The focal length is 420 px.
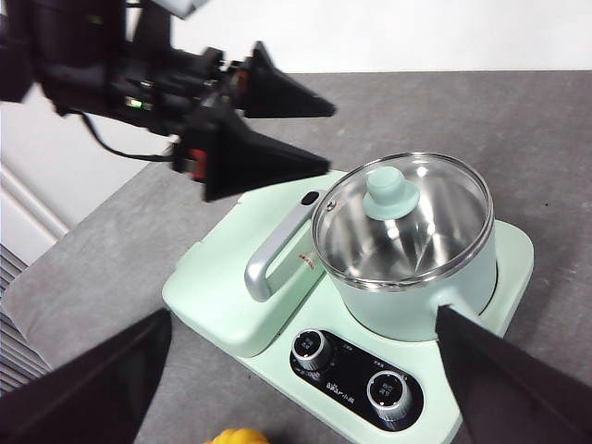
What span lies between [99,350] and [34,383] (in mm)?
15

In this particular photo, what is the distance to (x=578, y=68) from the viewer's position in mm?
644

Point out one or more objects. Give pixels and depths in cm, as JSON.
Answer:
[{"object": "small steamer", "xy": [416, 296], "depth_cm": 32.5}, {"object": "lid", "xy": [402, 223], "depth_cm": 34.7}]

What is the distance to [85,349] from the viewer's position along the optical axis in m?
0.60

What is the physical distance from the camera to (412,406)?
334 millimetres

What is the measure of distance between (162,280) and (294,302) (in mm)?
296

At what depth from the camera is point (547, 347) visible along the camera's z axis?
0.39m

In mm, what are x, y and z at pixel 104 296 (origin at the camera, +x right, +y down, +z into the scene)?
(-319, 121, 670)

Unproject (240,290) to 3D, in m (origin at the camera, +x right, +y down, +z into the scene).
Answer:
(-0.067, 0.075, 0.444)

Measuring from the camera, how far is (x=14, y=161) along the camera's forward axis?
1.30m

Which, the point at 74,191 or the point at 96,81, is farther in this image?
the point at 74,191

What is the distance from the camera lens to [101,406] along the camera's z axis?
0.09 m

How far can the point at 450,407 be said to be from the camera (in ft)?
1.07

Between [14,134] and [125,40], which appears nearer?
[125,40]

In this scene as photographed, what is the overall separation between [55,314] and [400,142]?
628mm

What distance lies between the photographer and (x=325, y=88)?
2.980 ft

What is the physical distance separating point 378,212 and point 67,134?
1343 mm

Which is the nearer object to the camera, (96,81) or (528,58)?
(96,81)
